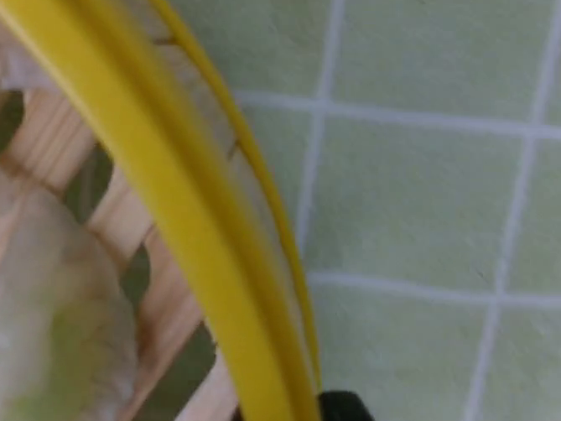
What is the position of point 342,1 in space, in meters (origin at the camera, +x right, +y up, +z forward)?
(0.013, 0.043, 0.159)

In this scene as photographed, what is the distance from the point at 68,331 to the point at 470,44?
4.04 inches

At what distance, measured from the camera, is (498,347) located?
18.3 cm

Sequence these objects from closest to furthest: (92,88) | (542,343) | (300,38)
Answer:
(92,88)
(300,38)
(542,343)

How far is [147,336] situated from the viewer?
0.122m

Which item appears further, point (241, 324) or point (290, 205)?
point (290, 205)

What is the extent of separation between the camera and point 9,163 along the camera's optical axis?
11.3 centimetres

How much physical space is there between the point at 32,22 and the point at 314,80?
0.105m

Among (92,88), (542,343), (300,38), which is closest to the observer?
(92,88)

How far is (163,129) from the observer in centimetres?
6.6

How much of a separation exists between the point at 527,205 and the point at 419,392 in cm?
5.1

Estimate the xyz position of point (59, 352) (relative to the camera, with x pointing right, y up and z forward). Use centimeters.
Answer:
(-3.2, -2.1, 11.0)

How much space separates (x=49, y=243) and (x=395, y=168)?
0.275 feet

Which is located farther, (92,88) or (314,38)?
(314,38)

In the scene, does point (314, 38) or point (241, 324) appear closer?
point (241, 324)

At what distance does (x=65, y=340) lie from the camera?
0.111 m

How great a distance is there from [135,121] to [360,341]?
12.5 centimetres

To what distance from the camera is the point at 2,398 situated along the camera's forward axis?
0.108m

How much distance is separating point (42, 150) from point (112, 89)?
0.175ft

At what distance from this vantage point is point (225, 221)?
6.9cm

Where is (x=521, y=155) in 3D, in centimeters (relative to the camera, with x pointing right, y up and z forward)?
(5.3, 1.2, 17.0)

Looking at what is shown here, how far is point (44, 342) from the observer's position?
10.9cm

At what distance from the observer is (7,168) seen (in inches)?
4.46
